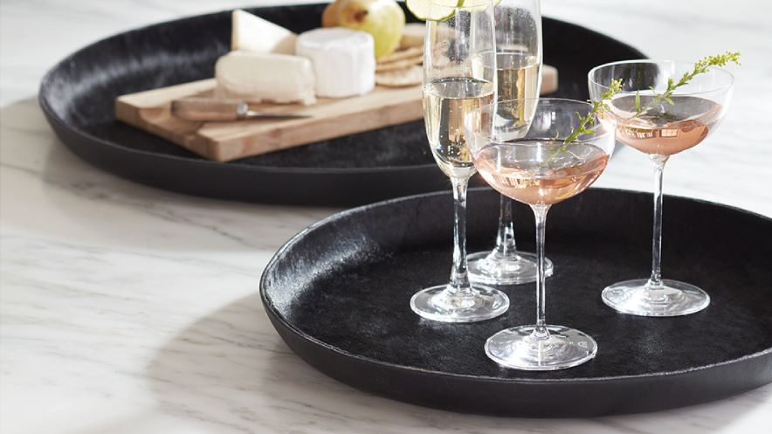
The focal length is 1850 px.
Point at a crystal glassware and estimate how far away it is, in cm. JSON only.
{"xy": [449, 147], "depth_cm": 125.2}
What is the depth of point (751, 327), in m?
1.24
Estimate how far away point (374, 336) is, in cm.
123.5
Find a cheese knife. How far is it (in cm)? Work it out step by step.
Pixel: (221, 110)
Endpoints: (170, 106), (310, 115)
Apparent size = sqrt((310 - 170)**2 + (115 - 106)**2) = 140 px
Real size ~ 12.2 cm
Distance from the camera = focal length * real size / apparent size = 1850 * 12.2 / 140 = 161.2 cm
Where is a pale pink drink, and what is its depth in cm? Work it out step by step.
Pixel: (540, 184)
Endpoints: (537, 100), (542, 370)
Apparent size = sqrt((542 - 537)**2 + (370 - 100)**2) = 270 px
Real size ~ 17.3 cm
Distance from the camera = focal length * real size / apparent size = 1850 * 17.3 / 270 = 118.5 cm
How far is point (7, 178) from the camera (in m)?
1.55
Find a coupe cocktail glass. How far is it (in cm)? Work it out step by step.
Pixel: (660, 144)
Endpoints: (655, 315), (662, 60)
Apparent size = sqrt((662 - 655)**2 + (315 - 60)**2) = 255 px
Real size ~ 17.5 cm
Distance from the camera = focal length * real size / apparent size = 1850 * 17.5 / 255 = 127.0 cm
